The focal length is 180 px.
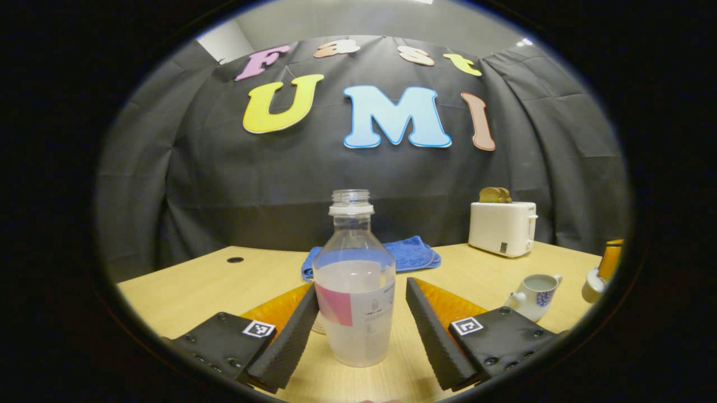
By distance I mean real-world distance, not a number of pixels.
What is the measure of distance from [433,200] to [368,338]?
0.54 meters

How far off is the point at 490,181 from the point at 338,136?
62.3 centimetres

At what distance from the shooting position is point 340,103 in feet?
1.77

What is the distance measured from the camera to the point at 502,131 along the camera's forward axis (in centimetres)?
57.3

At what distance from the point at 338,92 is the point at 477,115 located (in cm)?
59.4

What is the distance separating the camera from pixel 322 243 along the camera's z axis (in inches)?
22.52

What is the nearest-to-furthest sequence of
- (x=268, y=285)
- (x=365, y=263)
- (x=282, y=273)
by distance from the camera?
(x=365, y=263) → (x=268, y=285) → (x=282, y=273)

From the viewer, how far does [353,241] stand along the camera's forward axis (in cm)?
12.4

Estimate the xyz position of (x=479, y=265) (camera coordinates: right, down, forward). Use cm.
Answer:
(31.2, 17.9, 36.1)

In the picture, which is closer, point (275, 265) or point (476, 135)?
point (275, 265)

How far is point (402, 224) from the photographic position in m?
0.57

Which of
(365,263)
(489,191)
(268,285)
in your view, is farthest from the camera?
(489,191)

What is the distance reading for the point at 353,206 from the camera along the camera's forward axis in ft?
0.42

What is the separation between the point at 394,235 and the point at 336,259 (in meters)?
0.48

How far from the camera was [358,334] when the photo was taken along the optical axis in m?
0.11

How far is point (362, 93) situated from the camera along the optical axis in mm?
537

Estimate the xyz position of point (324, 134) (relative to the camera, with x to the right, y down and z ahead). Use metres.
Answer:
(-0.114, -0.266, 0.545)

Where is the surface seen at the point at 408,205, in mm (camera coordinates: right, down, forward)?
(160, 2, 570)

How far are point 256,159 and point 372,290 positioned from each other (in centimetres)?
62.3

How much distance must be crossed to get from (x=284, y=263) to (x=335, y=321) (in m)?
0.41

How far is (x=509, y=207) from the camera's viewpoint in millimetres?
373

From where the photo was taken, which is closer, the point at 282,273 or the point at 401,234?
the point at 282,273

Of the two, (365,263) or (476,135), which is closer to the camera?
(365,263)
